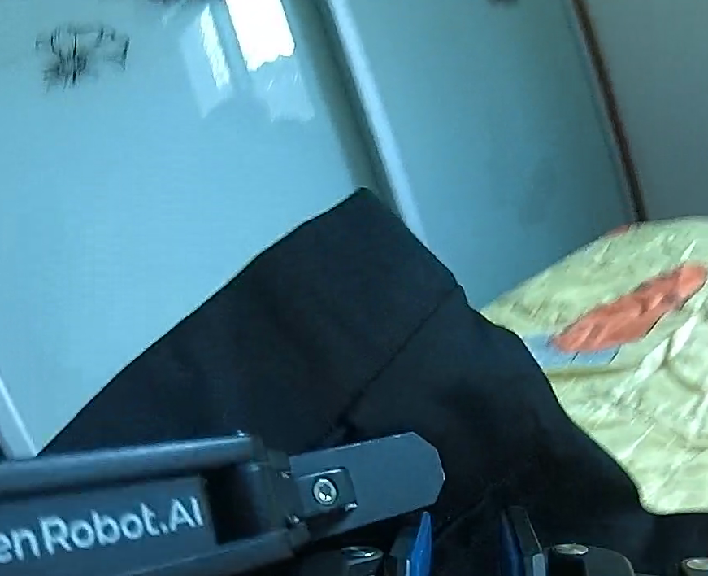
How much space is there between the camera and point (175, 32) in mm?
880

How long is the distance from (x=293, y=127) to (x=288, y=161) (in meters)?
0.061

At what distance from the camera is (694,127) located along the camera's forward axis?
126.8cm

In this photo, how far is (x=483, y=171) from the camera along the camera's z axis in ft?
3.837

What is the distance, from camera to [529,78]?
4.177 feet

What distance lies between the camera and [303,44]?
3.280ft

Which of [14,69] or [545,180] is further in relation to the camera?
[545,180]

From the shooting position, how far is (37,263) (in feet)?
2.494

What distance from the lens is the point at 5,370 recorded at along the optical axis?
72.5 centimetres

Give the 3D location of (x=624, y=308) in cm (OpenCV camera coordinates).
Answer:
(23.9, 1.4, 50.2)

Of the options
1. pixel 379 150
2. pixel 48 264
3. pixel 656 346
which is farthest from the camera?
pixel 379 150

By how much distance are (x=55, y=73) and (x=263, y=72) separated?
0.341 metres

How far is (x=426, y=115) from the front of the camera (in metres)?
1.101

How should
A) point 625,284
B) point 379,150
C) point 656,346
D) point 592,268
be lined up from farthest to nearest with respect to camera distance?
1. point 379,150
2. point 592,268
3. point 625,284
4. point 656,346

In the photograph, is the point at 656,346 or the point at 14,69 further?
the point at 14,69

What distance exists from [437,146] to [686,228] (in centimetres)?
53.1

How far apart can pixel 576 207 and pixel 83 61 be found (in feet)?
3.497

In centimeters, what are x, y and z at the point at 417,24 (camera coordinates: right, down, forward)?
(10.2, -51.9, 110.8)

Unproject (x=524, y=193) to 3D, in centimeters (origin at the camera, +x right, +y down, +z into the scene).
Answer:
(34.9, -20.4, 122.8)

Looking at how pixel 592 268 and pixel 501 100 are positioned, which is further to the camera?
pixel 501 100

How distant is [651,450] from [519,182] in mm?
986

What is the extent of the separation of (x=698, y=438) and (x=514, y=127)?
3.402 ft

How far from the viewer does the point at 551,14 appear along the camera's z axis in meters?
1.347
